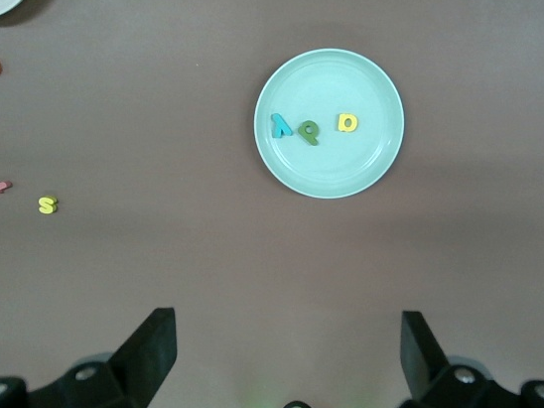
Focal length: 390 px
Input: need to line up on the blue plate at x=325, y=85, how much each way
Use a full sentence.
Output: The in-plane displacement between the gripper axis and the blue plate amounts to 25 mm right and 143 mm up.
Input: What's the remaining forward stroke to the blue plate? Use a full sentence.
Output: The forward offset of the blue plate from the gripper's fingertips along the gripper's pointing direction is 369 mm.
